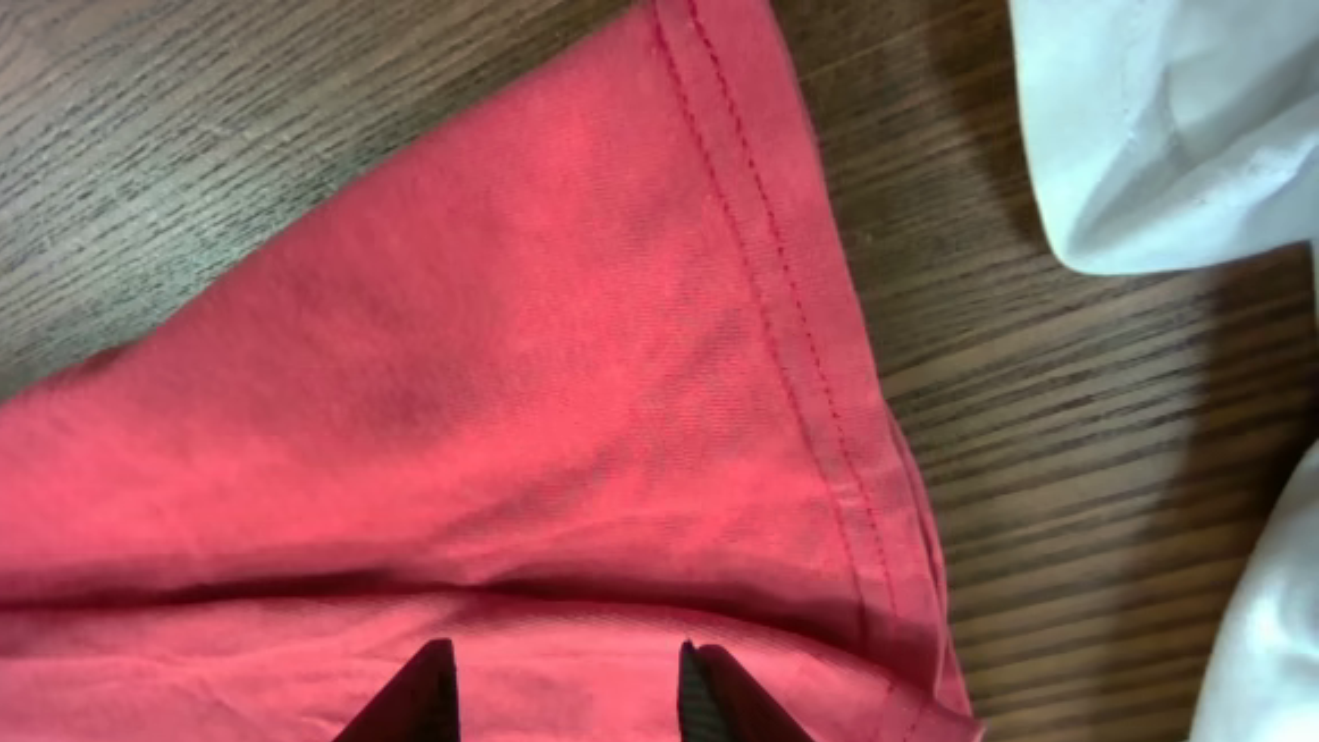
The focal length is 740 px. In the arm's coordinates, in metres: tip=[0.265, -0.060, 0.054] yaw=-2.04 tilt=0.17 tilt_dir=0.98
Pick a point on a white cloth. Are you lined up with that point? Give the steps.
White cloth: pixel (1170, 82)
Where the gripper would land: (636, 462)
Gap right in the picture ~ 0.078 m
Gap up in the picture ~ 0.072 m
Picture right, in the arm's axes = (cos(yaw), sin(yaw)) = (cos(-2.04), sin(-2.04)) = (-0.452, -0.892)
Picture up, in the arm's axes = (-sin(yaw), cos(yaw)) = (0.892, -0.452)
Move = gap right * picture right + gap up * picture up = 0.078 * (-0.452, -0.892) + 0.072 * (0.892, -0.452) = (0.029, -0.102) m
New position = tip + move = (0.265, -0.060) + (0.029, -0.102) = (0.294, -0.162) m
Length of the move = sqrt(0.029**2 + (-0.102)**2) = 0.106 m
Lined up (within 0.02 m)? 0.106 >= 0.02, so no
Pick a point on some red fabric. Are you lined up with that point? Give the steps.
Red fabric: pixel (498, 429)
Where the gripper would land: (636, 462)
Gap right in the picture ~ -0.029 m
Gap up in the picture ~ 0.006 m
Picture right, in the arm's axes = (cos(yaw), sin(yaw)) = (cos(-2.04), sin(-2.04)) = (-0.452, -0.892)
Picture up, in the arm's axes = (-sin(yaw), cos(yaw)) = (0.892, -0.452)
Move = gap right * picture right + gap up * picture up = -0.029 * (-0.452, -0.892) + 0.006 * (0.892, -0.452) = (0.018, 0.023) m
New position = tip + move = (0.265, -0.060) + (0.018, 0.023) = (0.283, -0.037) m
Length of the move = sqrt(0.018**2 + 0.023**2) = 0.029 m
Lined up (within 0.02 m)? 0.029 >= 0.02, so no
